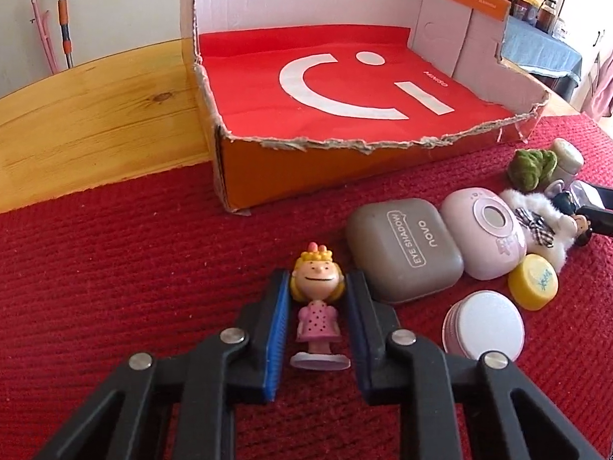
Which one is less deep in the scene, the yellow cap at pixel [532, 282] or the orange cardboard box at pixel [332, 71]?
The yellow cap is in front.
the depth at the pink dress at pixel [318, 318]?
The camera is 10 centimetres from the pink dress at pixel [318, 318].
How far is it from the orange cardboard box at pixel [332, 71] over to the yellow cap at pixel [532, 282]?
Close to 24 centimetres.
